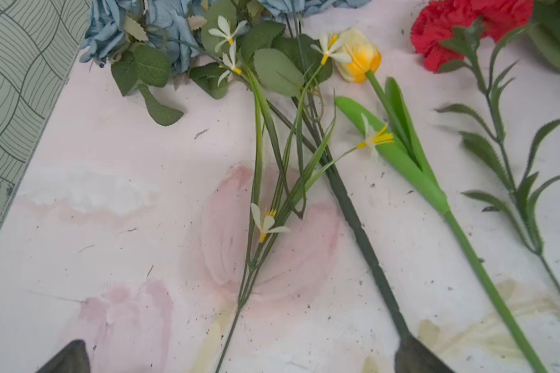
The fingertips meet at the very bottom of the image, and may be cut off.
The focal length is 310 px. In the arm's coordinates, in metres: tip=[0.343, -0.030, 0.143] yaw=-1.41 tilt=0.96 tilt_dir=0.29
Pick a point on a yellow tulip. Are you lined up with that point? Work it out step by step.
Yellow tulip: pixel (359, 47)
Where the gripper would land if it went straight down: (279, 354)
Offset right in the picture ≈ 0.080 m
Offset up in the picture ≈ 0.206 m
Picture right, in the arm's axes = (cos(yaw), sin(yaw)) = (cos(-1.41), sin(-1.41)) = (0.160, -0.987)
Picture up, in the arm's axes = (-sin(yaw), cos(yaw)) = (0.987, 0.160)
Move = offset right × picture right + offset up × picture up = 0.080 × (0.160, -0.987) + 0.206 × (0.987, 0.160) = (0.216, -0.046) m
New position = tip + move = (0.343, -0.030) + (0.216, -0.046) = (0.559, -0.076) m
Distance to move = √(0.216² + (-0.046)²) = 0.221 m
Lined up (within 0.02 m)? 0.221 ≥ 0.02, so no
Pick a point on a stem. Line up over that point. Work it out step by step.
Stem: pixel (480, 272)
Where the gripper would land if it went straight down: (279, 354)
Offset right in the picture ≈ 0.133 m
Offset up in the picture ≈ 0.043 m
Picture right, in the arm's axes = (cos(yaw), sin(yaw)) = (cos(-1.41), sin(-1.41)) = (0.160, -0.987)
Picture up, in the arm's axes = (-sin(yaw), cos(yaw)) = (0.987, 0.160)
Move = offset right × picture right + offset up × picture up = 0.133 × (0.160, -0.987) + 0.043 × (0.987, 0.160) = (0.064, -0.124) m
New position = tip + move = (0.343, -0.030) + (0.064, -0.124) = (0.407, -0.154) m
Distance to move = √(0.064² + (-0.124)²) = 0.140 m
Lined up already (within 0.02 m)? 0.140 ≥ 0.02, so no
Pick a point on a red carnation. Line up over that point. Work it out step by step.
Red carnation: pixel (490, 0)
Where the gripper would land if it went straight down: (279, 354)
Offset right in the picture ≈ 0.167 m
Offset up in the picture ≈ 0.209 m
Picture right, in the arm's axes = (cos(yaw), sin(yaw)) = (cos(-1.41), sin(-1.41)) = (0.160, -0.987)
Picture up, in the arm's axes = (-sin(yaw), cos(yaw)) = (0.987, 0.160)
Move = offset right × picture right + offset up × picture up = 0.167 × (0.160, -0.987) + 0.209 × (0.987, 0.160) = (0.233, -0.131) m
New position = tip + move = (0.343, -0.030) + (0.233, -0.131) = (0.576, -0.161) m
Distance to move = √(0.233² + (-0.131)²) = 0.267 m
Lined up already (within 0.02 m)? 0.267 ≥ 0.02, so no
